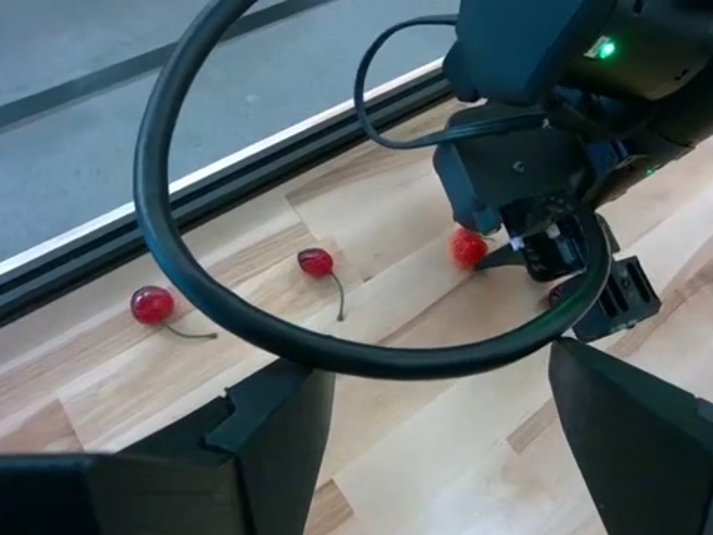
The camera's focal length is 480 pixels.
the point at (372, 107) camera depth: 368 millimetres
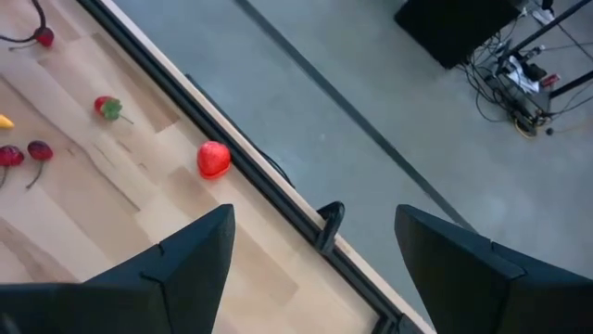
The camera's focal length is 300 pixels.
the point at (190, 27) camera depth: 1541 millimetres
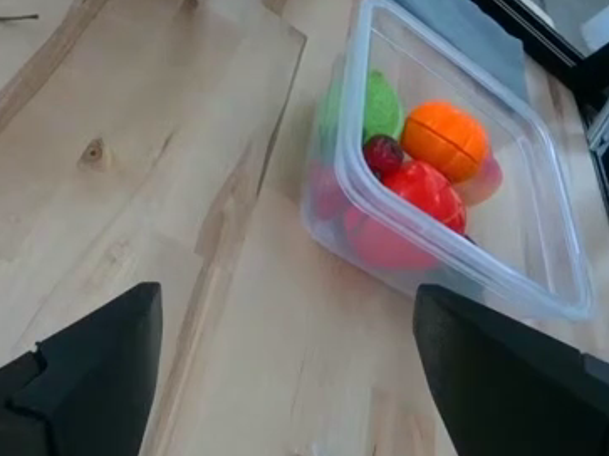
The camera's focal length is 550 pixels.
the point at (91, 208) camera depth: 226 millimetres
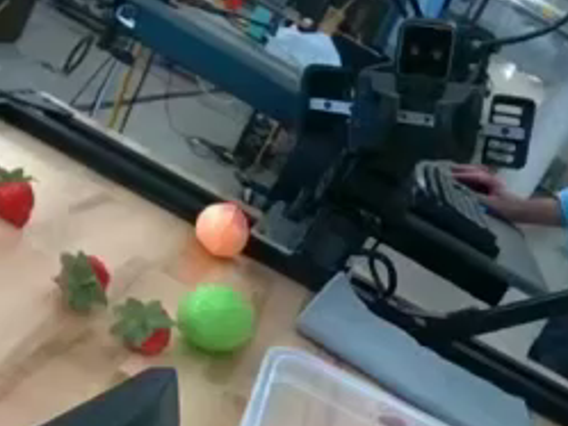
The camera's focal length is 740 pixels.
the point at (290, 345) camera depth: 617 millimetres
